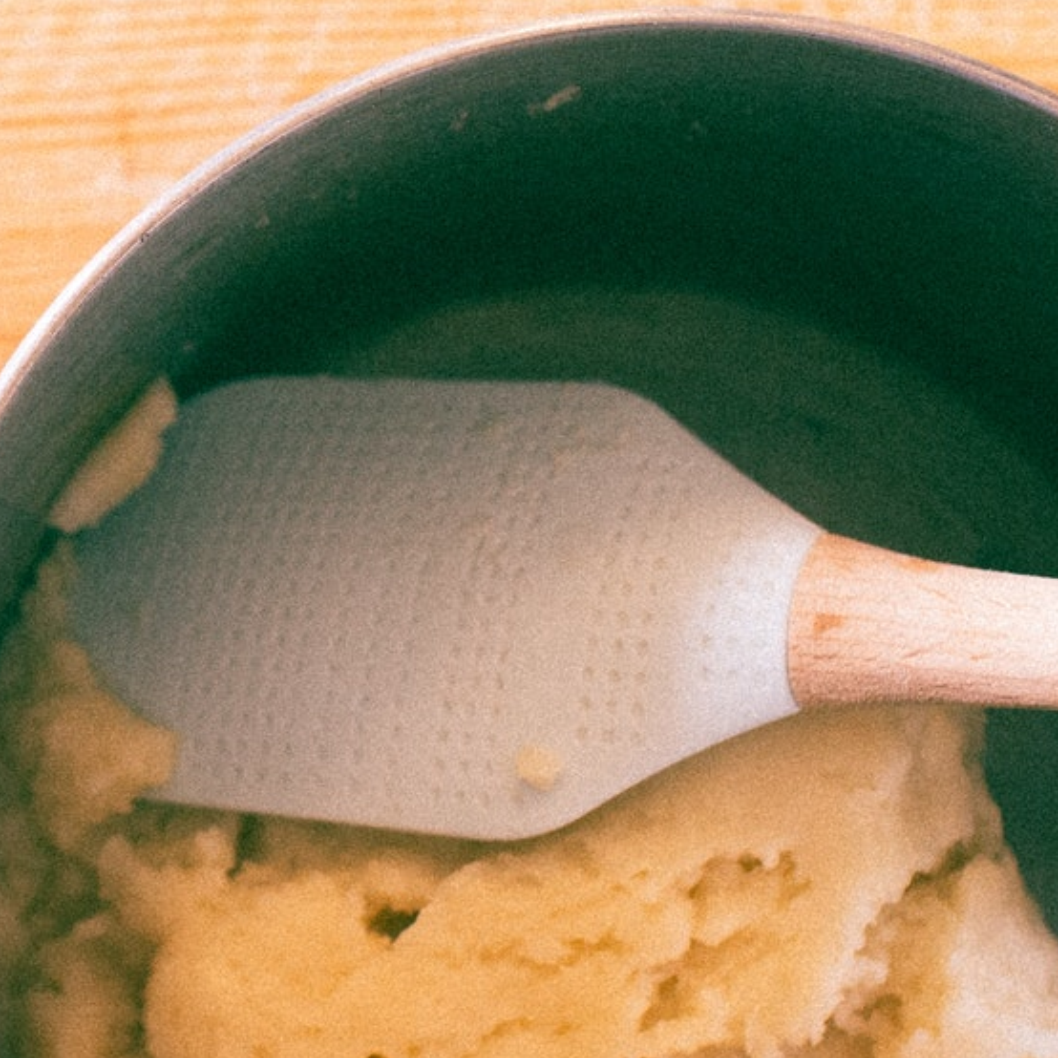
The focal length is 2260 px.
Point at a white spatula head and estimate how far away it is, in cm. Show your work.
Pixel: (438, 600)
Opposite edges: (75, 600), (787, 600)
Apparent size = 787 - 75 = 712 px
Actual size ≈ 8.2 cm
Depth = focal length * actual size / apparent size = 2260 * 8.2 / 712 = 26.0 cm
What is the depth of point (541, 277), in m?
0.294
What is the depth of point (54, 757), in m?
0.253
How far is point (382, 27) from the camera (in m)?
0.282
